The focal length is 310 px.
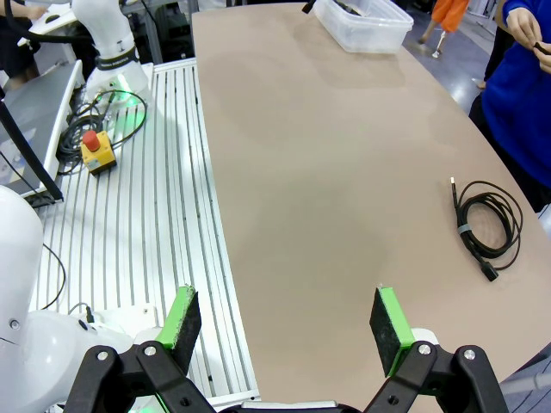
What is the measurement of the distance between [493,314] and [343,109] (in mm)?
470

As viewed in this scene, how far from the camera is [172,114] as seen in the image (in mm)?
798

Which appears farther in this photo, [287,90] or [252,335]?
[287,90]

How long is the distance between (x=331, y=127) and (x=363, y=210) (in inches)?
7.32

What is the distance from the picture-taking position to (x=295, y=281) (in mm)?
408

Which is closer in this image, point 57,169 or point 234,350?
point 234,350

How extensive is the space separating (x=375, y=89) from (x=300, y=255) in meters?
0.443

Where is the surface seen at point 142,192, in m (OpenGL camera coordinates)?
(-0.303, 0.047, -0.657)

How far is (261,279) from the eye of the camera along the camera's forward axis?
40.8 cm

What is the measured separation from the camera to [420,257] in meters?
0.429

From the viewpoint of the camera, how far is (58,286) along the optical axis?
52.4 cm

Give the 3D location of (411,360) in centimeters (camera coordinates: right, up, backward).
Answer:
(4.6, -5.0, -9.1)

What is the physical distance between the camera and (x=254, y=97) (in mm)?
609

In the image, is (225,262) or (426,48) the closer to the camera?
(225,262)

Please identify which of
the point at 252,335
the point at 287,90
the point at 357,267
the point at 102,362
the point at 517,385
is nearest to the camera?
the point at 102,362

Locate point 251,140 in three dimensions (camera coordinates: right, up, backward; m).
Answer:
(-0.045, 0.128, -0.541)

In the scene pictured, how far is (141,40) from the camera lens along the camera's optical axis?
7.147 ft

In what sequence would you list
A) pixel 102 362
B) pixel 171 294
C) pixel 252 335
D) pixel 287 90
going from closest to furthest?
1. pixel 102 362
2. pixel 252 335
3. pixel 171 294
4. pixel 287 90

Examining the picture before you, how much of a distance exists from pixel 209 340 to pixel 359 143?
17.33 inches

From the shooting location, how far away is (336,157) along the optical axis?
52.6 centimetres

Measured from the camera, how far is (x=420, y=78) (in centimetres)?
69.0

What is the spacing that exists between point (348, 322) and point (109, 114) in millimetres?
836

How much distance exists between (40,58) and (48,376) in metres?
3.253
